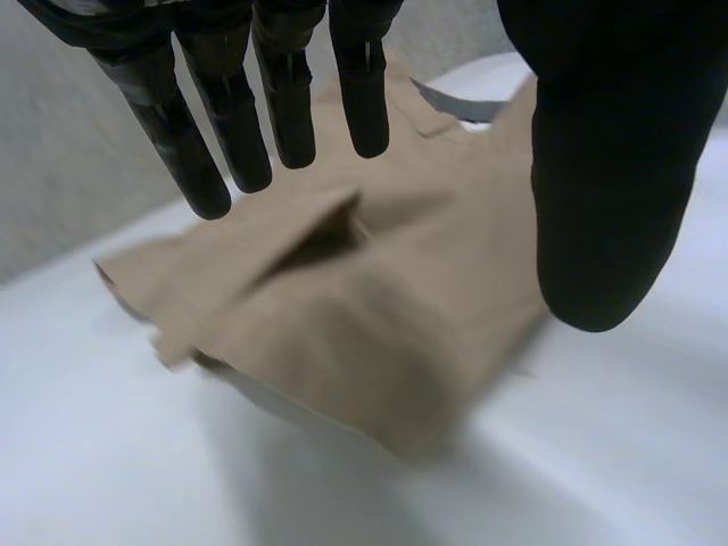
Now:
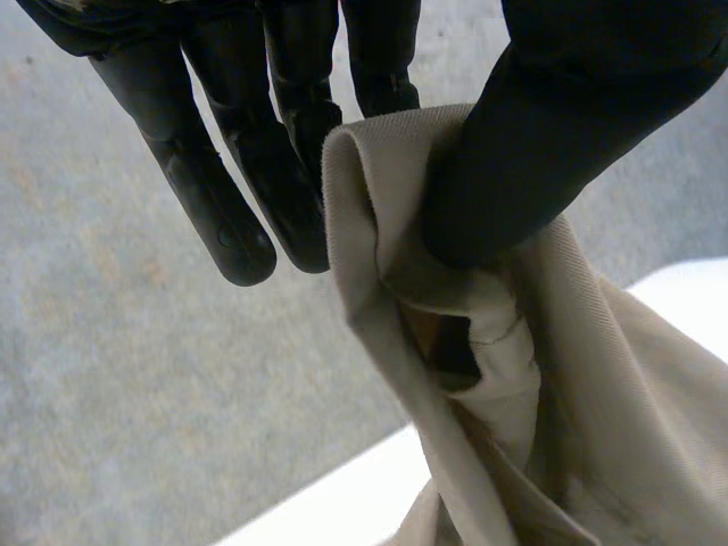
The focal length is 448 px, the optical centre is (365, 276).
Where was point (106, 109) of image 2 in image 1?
out of view
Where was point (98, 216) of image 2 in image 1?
out of view
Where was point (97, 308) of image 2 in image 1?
out of view
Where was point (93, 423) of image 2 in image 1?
out of view
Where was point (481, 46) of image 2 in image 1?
out of view
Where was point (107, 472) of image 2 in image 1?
out of view
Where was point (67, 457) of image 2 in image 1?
out of view
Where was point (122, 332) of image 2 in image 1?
out of view
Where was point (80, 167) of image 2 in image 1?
out of view
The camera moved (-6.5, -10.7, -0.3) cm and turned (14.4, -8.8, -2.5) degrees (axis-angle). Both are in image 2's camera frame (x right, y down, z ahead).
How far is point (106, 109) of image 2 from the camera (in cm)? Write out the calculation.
Same point in image 1: out of view, so can't triangulate
Depth ≈ 64.1 cm
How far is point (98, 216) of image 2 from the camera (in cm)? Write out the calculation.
Same point in image 1: out of view, so can't triangulate
Depth ≈ 63.5 cm
